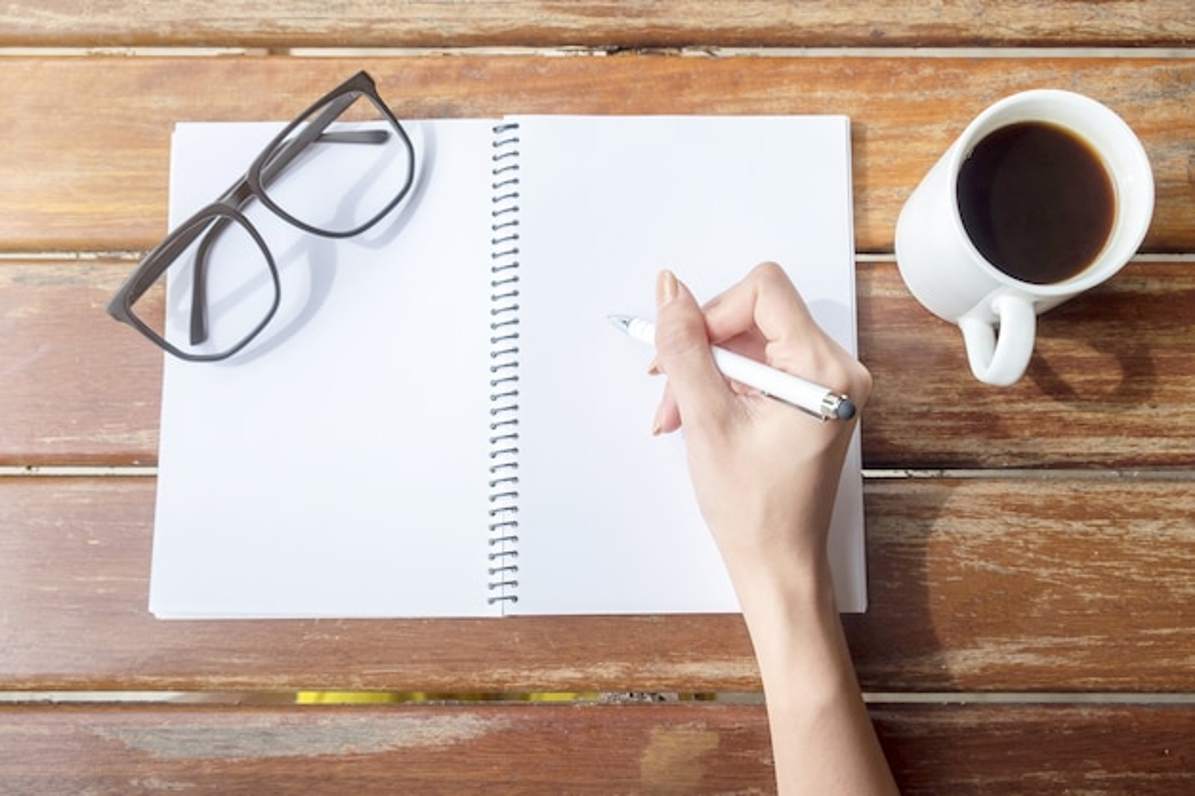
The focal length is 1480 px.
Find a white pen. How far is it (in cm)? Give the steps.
Location: (758, 377)
Edge pixels: (609, 315), (854, 415)
Size in pixels = √((854 − 609)² + (415 − 315)²) = 265 px
True size ≈ 10.0 cm
Depth = focal length × true size ÷ size in pixels = 1480 × 10.0 ÷ 265 = 55.8 cm
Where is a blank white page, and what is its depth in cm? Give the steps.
Location: (338, 407)
Edge pixels: (289, 613), (411, 125)
Size in pixels = √((411 − 289)² + (613 − 125)²) = 503 px
True size ≈ 21.3 cm
Depth = focal length × true size ÷ size in pixels = 1480 × 21.3 ÷ 503 = 62.7 cm
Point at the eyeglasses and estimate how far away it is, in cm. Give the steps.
Location: (237, 256)
Edge pixels: (146, 336), (394, 115)
Size in pixels = √((394 − 146)² + (336 − 115)²) = 332 px
True size ≈ 14.3 cm
Depth = focal length × true size ÷ size in pixels = 1480 × 14.3 ÷ 332 = 63.7 cm
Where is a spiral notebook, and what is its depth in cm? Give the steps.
Location: (487, 375)
Edge pixels: (155, 558), (848, 180)
Size in pixels = √((848 − 155)² + (558 − 180)²) = 789 px
True size ≈ 33.4 cm
Depth = focal length × true size ÷ size in pixels = 1480 × 33.4 ÷ 789 = 62.7 cm
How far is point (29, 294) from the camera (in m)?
0.64
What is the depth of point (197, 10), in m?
0.65
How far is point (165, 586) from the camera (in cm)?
62.0
